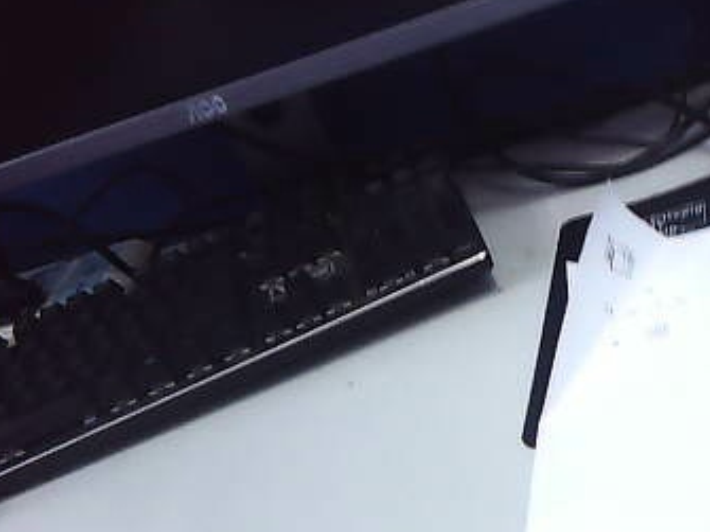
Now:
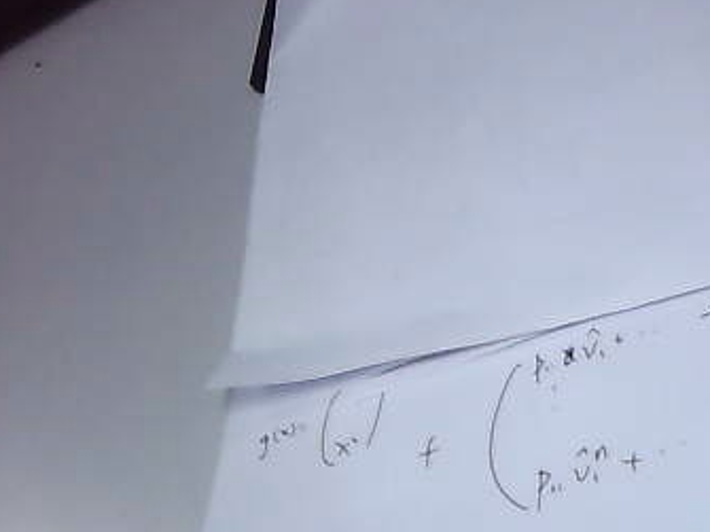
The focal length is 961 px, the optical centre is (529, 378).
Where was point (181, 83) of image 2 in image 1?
[467, 427]
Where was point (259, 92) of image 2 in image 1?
[530, 447]
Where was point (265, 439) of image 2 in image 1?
out of view
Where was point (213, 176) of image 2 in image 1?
[493, 514]
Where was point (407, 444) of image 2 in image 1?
out of view
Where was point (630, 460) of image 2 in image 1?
out of view
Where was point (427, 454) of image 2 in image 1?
out of view
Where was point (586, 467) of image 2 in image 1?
out of view
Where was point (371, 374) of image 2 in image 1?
out of view
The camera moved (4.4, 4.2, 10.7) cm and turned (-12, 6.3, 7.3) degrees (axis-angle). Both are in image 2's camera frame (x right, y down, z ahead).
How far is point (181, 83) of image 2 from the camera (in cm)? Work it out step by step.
In image 1: (467, 427)
Lens distortion: small
Without the rotation = (467, 427) rotated by (12, -6.3, -7.3) degrees = (352, 239)
Disparity in x = 352 - 181 = 171 px
Pixels from centre = 352 - 529 = -177 px
Depth = (focal length * move right - pixels from centre * move ahead) / disparity = (961 * 4.4 - (-177) * 10.7) / 171 = (4228.4 - (-1893.9)) / 171 = 6122.3 / 171 = 35.8 cm
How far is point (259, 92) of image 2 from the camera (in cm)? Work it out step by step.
In image 1: (530, 447)
Lens distortion: small
Without the rotation = (530, 447) rotated by (12, -6.3, -7.3) degrees = (419, 251)
Disparity in x = 419 - 259 = 160 px
Pixels from centre = 419 - 529 = -110 px
Depth = (focal length * move right - pixels from centre * move ahead) / disparity = (961 * 4.4 - (-110) * 10.7) / 160 = (4228.4 - (-1177)) / 160 = 5405.4 / 160 = 33.8 cm
